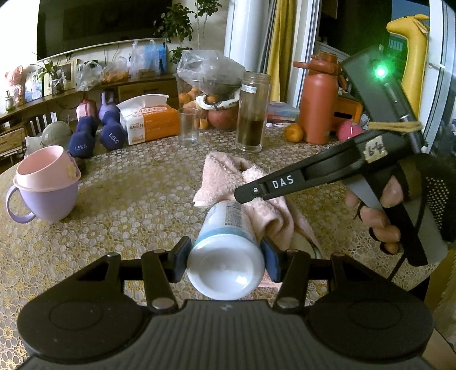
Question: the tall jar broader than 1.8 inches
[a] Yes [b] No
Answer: a

